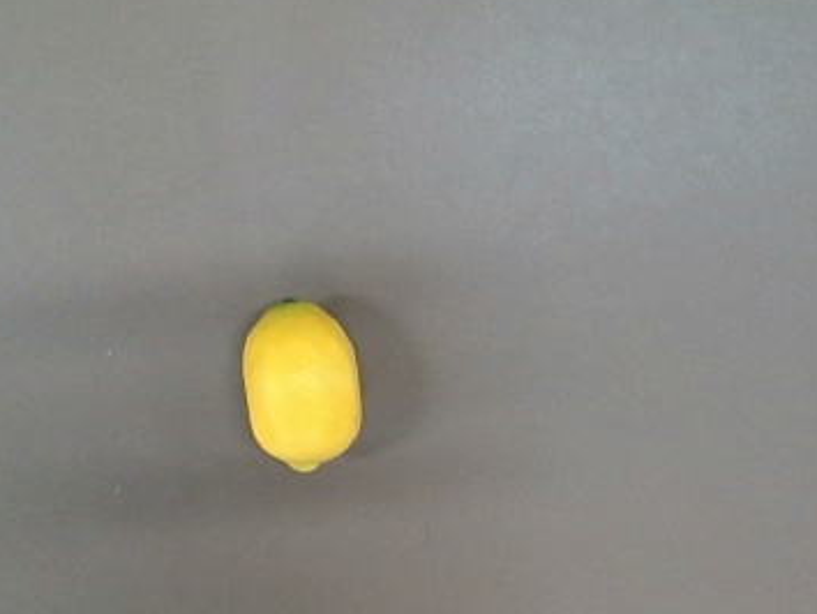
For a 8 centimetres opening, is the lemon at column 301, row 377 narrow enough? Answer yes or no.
Yes
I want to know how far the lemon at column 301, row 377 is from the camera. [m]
Roughly 0.448 metres
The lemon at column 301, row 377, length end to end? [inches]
Roughly 3.5 inches
